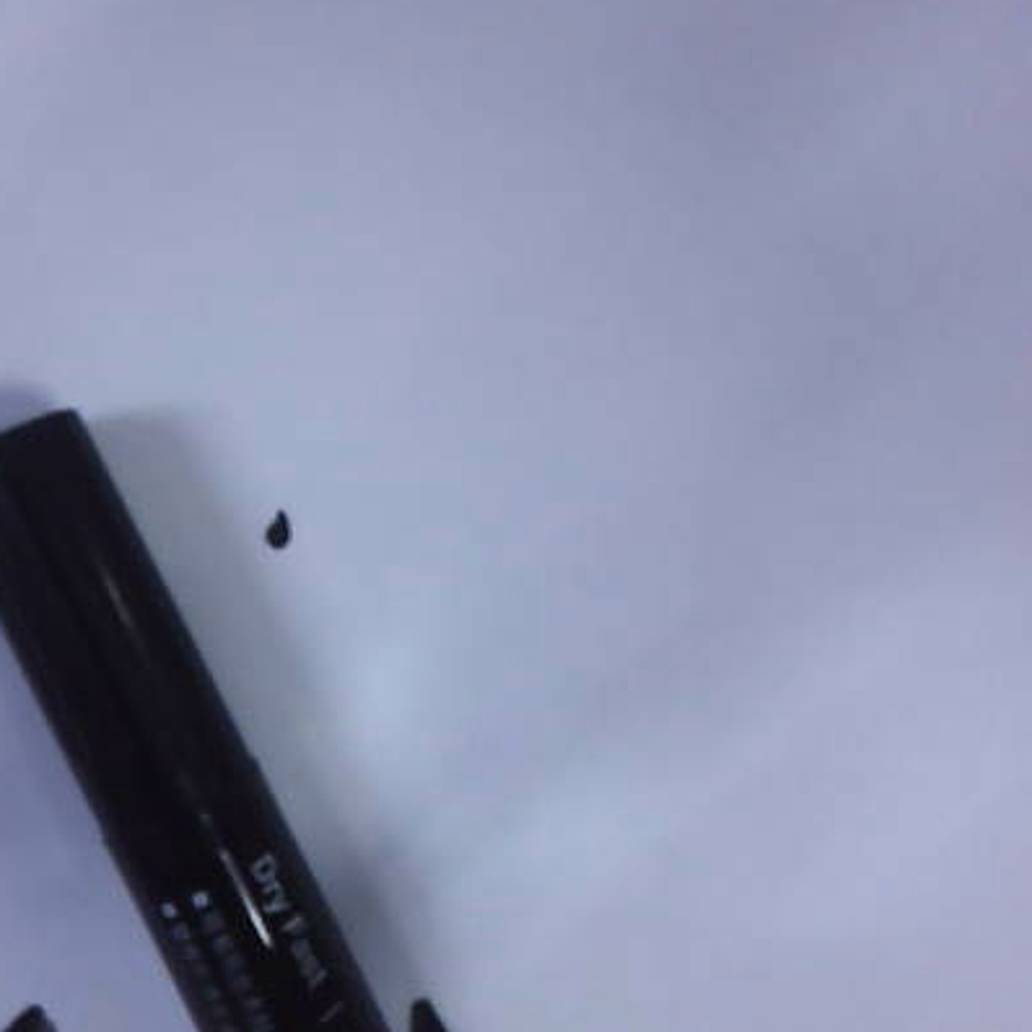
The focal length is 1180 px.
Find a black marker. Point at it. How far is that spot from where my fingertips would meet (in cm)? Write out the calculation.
Where the fingertips would meet: at (241, 1020), depth: about 9.6 cm
Black marker: at (195, 836), depth: about 10.8 cm
Forward = object depth - fingertip depth = 10.8 - 9.6 = 1.2 cm
Right of the fingertips: about -0.5 cm
Down from the fingertips: about -1.2 cm
Straight-line distance = sqrt(forward^2 + right^2 + down^2) = sqrt(1.2^2 + (-0.5)^2 + (-1.2)^2) = 1.8 cm
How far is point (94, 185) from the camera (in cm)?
11.6
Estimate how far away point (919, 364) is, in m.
0.125
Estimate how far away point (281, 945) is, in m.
0.110
